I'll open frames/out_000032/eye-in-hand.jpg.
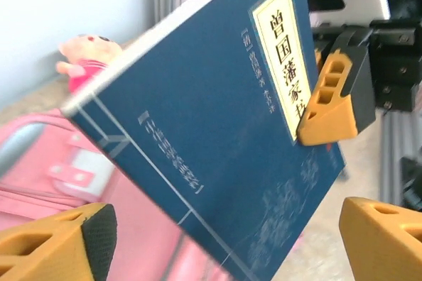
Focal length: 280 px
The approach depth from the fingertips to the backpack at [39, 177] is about 0.224 meters.
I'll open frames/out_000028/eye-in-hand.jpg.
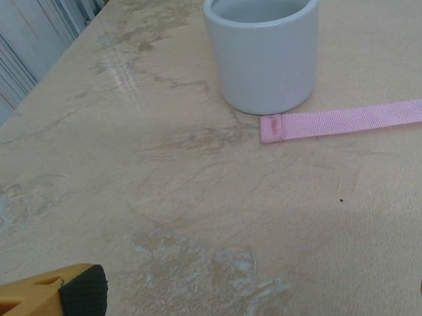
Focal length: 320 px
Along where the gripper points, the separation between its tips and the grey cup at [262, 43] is 0.131 meters.
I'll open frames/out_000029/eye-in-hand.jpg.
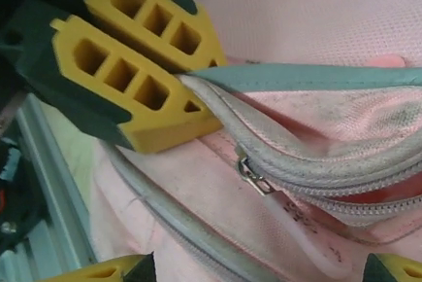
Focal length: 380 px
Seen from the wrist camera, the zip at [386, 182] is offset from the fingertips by 0.032 meters right.
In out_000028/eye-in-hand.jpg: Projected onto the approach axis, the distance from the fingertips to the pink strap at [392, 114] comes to 0.149 meters.
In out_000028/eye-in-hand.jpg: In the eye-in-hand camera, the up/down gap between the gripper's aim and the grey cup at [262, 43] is 0.049 meters up.
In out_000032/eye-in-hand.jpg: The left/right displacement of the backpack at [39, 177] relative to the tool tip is 0.252 meters left.
